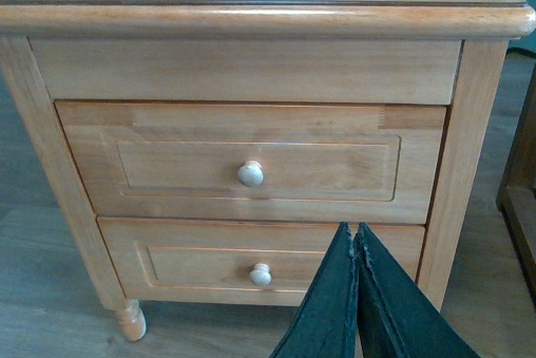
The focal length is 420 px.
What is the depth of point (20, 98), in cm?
38.7
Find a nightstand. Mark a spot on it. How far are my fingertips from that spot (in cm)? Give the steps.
Where the fingertips would meet: at (341, 232), depth ~ 10.0 cm
Nightstand: at (256, 91), depth ~ 37.4 cm
Ahead = object depth - fingertip depth = 37.4 - 10.0 = 27.4 cm
Right of the fingertips ~ -5.4 cm
Down from the fingertips ~ -6.4 cm
Total distance = sqrt(ahead**2 + right**2 + down**2) = sqrt(27.4**2 + (-5.4)**2 + (-6.4)**2) = 28.7 cm
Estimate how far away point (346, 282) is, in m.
0.076
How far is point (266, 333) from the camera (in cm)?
61.9
